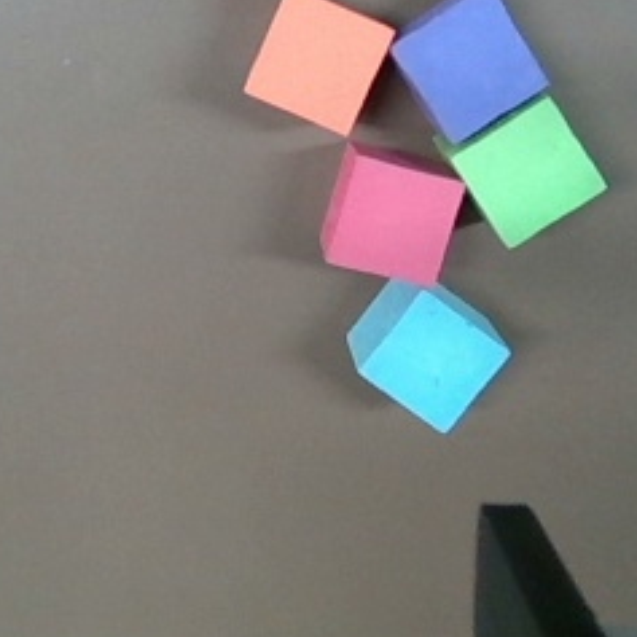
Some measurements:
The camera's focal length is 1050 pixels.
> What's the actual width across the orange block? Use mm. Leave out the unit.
58
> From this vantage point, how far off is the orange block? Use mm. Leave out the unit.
532
